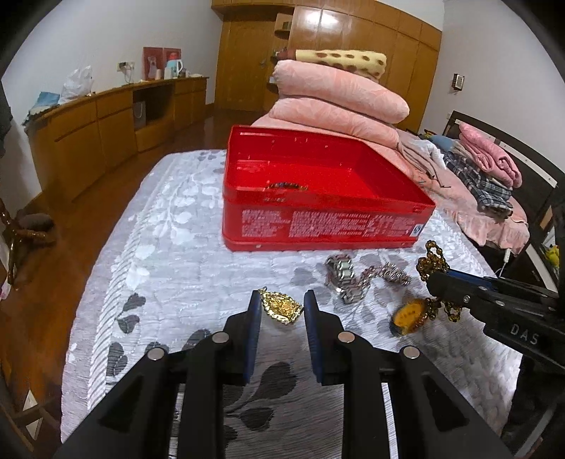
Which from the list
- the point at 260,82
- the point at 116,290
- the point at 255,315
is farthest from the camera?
the point at 260,82

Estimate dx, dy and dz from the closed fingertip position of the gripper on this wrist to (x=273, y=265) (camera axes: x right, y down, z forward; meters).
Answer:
(-0.008, -0.012, 0.070)

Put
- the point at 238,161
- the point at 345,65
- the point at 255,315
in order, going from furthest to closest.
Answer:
the point at 345,65 > the point at 238,161 > the point at 255,315

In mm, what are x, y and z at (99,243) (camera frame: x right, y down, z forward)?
(-867, 15, 756)

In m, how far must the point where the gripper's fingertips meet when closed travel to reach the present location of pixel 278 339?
0.041

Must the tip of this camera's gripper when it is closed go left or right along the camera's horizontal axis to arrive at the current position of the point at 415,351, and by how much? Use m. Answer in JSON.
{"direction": "right", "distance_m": 0.050}

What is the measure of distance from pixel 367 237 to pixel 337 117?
832mm

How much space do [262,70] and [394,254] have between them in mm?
3887

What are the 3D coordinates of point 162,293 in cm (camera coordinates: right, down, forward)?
(-9.9, 4.4, 15.6)

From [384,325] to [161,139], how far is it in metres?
2.118

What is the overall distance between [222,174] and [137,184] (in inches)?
46.48

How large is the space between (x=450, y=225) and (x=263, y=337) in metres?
0.394

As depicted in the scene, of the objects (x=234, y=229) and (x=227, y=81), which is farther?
(x=227, y=81)

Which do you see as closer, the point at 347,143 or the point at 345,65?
the point at 347,143

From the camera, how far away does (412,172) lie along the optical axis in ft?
2.489

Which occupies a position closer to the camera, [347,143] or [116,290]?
[116,290]

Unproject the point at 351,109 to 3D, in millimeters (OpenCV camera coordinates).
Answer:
(314, -599, 831)

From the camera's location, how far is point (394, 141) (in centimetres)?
87.6

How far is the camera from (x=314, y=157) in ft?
1.260

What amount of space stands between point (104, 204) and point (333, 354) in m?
1.393

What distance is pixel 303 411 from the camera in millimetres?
108

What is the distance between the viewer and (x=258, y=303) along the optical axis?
0.106 metres

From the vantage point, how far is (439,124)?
83.39 inches

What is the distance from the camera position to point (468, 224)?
2.635 feet

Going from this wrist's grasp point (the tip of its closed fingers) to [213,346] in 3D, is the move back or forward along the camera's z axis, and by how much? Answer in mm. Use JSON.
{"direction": "back", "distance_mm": 61}

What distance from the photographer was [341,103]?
0.809 m

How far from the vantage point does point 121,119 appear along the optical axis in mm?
1064
